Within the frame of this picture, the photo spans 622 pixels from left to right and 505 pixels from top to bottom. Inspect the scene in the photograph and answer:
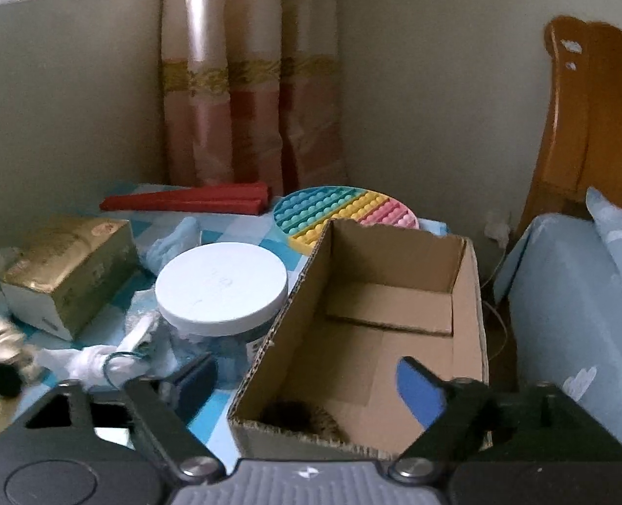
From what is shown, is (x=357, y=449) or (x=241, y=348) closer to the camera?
(x=357, y=449)

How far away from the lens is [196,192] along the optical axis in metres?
0.513

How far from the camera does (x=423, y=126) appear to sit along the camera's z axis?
1.045 metres

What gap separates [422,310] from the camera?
12.78 inches

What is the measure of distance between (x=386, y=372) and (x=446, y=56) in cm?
100.2

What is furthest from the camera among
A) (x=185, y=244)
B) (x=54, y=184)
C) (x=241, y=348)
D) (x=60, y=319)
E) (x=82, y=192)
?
(x=82, y=192)

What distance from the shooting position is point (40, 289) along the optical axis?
0.248 meters

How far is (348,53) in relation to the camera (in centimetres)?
99.0

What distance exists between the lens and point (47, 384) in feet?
0.755

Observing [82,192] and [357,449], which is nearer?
[357,449]

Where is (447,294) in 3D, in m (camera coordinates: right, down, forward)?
(0.136, 0.040, 0.343)

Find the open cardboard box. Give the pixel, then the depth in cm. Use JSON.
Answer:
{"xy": [372, 327], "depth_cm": 30.8}

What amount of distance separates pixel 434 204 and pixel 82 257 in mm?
1084

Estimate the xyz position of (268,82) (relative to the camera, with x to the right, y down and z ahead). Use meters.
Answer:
(-0.080, -0.319, 0.628)

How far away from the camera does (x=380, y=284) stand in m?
0.354

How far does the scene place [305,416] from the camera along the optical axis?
22.6cm

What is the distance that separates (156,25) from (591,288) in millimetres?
1007

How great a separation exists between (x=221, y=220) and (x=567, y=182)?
908 millimetres
